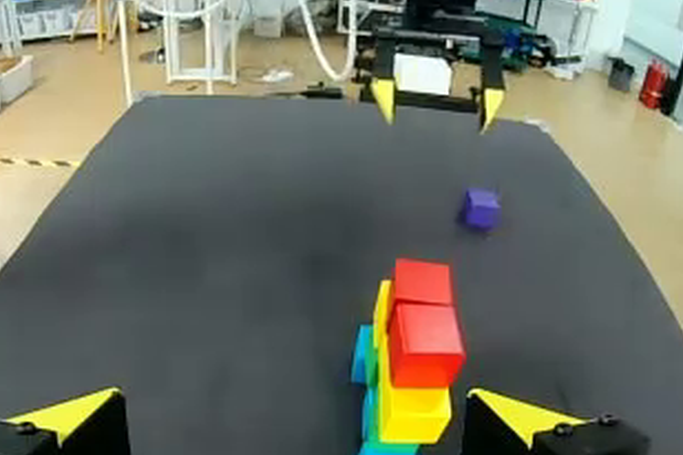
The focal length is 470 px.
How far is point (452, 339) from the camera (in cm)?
20.6
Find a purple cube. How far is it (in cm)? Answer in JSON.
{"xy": [482, 204], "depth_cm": 46.7}
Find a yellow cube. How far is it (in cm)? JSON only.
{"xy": [414, 416], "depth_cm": 20.8}
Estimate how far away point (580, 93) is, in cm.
339.2
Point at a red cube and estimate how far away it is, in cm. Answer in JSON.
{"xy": [423, 336], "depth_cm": 20.7}
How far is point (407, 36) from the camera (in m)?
0.426
